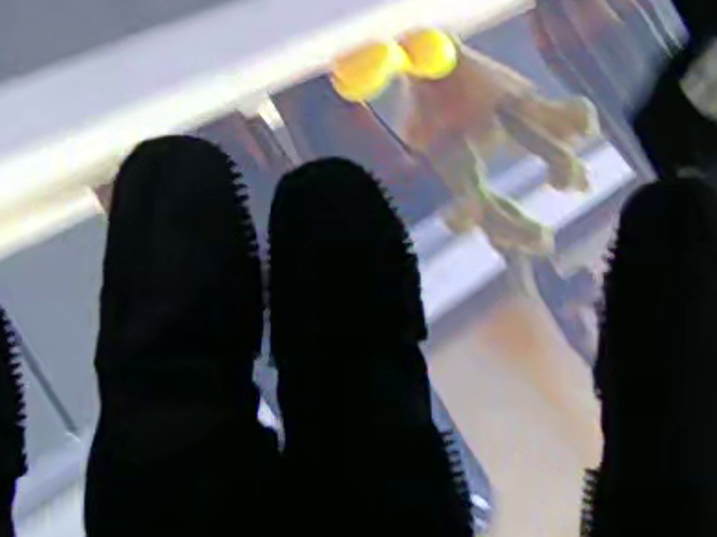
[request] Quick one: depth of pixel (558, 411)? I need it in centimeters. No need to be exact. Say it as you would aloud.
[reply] fifty-seven centimetres
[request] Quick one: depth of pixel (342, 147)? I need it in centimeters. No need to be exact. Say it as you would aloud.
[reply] fifty-four centimetres
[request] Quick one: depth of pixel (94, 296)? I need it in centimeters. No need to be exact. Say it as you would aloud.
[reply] forty-five centimetres
